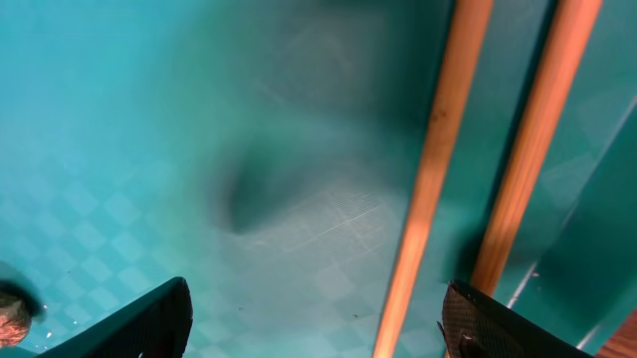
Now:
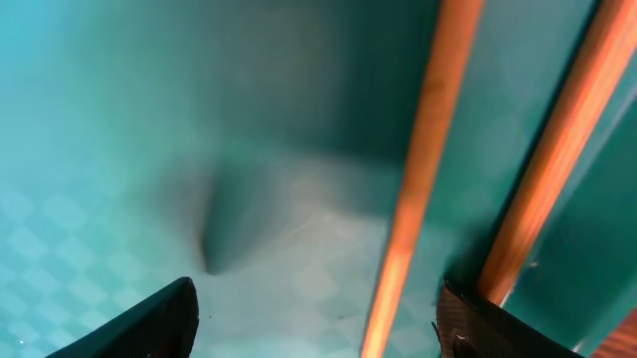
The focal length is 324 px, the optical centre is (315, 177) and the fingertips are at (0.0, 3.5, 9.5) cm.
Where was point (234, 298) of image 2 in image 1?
[260, 291]
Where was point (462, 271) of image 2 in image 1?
[463, 272]
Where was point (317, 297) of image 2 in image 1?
[334, 296]
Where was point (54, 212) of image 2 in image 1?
[112, 208]
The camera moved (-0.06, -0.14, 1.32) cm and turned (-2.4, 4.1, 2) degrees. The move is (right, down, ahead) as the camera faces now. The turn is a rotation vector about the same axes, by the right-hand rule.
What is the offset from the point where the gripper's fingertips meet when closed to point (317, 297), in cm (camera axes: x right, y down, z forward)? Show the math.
In image 1: (334, 296)
Lens distortion: small
Without the rotation = (334, 296) rotated by (2.4, -4.1, -2) degrees = (315, 280)
Shift in y = 280 - 297 = -17 px
Pixels from centre = 280 - 177 = 103 px
Depth = (focal length * move down - pixels from centre * move ahead) / shift = (324 * (-0.14) - 103 * 1.32) / (-17) = (-45.36 - 135.96) / (-17) = -181.32 / (-17) = 10.7 cm
Right of the camera = (x - centre x) * depth / focal length = (317 - 315) * 10.7 / 324 = 0.1 cm
Down from the camera = (y - centre y) * depth / focal length = (297 - 177) * 10.7 / 324 = 4.0 cm
Offset = (right, down, depth) - fingertips = (0.1, 4.0, 10.7) - (0.0, 3.5, 9.5) = (0.1, 0.5, 1.2) cm
Between the fingers? maybe
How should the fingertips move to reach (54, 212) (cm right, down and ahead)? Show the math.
In image 1: (112, 208)
Lens distortion: small
Without the rotation = (112, 208) rotated by (2.4, -4.1, -2) degrees = (80, 203)
Shift in x = 80 - 54 = 26 px
Pixels from centre = 80 - 315 = -235 px
Depth = (focal length * move right - pixels from centre * move ahead) / shift = (324 * (-0.06) - (-235) * 1.32) / 26 = (-19.44 - (-310.2)) / 26 = 290.76 / 26 = 11.2 cm
Right of the camera ~ -9.2 cm
Down from the camera ~ 1.2 cm
Offset = (right, down, depth) - fingertips = (-9.2, 1.2, 11.2) - (0.0, 3.5, 9.5) = (-9.2, -2.3, 1.7) cm
Between the fingers? no
